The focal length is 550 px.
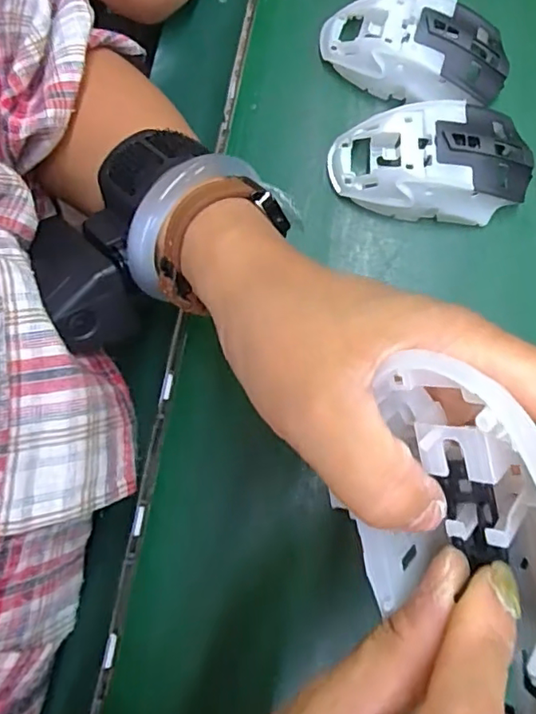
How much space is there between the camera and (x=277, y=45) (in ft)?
1.022

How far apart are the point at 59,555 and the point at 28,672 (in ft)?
0.120

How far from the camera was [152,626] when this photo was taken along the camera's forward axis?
310mm

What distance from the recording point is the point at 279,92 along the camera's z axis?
1.020 feet

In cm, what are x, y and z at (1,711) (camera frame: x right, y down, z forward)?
(-8.6, 10.9, 24.3)

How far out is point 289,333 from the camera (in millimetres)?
161

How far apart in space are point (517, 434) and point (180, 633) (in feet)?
0.718

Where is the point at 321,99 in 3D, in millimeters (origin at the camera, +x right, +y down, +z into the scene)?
(33, -162, 308)

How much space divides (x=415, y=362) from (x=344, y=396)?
0.021m

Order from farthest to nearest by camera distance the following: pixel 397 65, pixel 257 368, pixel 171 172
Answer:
pixel 397 65, pixel 171 172, pixel 257 368

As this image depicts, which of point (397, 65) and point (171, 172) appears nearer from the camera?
point (171, 172)

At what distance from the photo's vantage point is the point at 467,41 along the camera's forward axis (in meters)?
0.271

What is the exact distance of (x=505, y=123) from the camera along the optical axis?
10.89 inches

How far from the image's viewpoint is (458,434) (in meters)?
0.159

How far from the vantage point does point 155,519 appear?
0.314 meters

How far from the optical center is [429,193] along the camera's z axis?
27.4cm

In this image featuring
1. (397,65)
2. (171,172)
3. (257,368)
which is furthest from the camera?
(397,65)

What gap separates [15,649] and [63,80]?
21.0 centimetres

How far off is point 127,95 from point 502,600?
0.809 ft

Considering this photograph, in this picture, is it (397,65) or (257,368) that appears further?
(397,65)

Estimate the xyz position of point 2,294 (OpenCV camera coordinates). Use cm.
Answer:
(-8.8, -2.7, 20.2)

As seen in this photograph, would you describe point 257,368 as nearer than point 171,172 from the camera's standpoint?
Yes

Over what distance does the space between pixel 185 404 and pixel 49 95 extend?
0.165m
